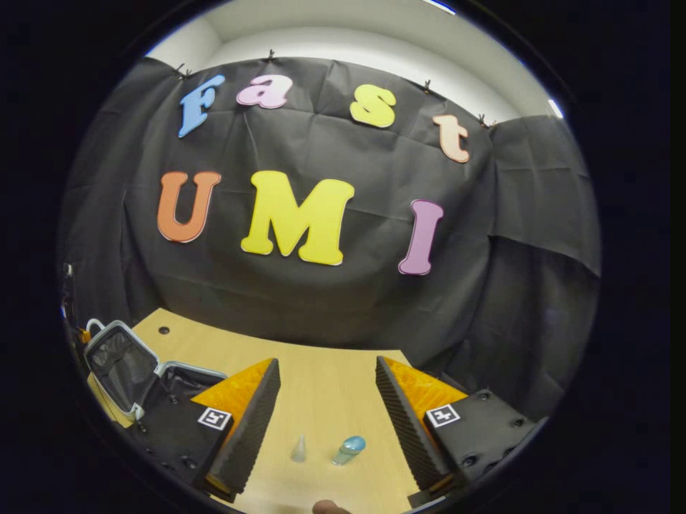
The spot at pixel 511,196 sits 0.851m from the camera.
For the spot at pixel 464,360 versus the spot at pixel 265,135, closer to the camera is the spot at pixel 265,135.
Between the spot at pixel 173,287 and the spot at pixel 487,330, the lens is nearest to the spot at pixel 173,287.
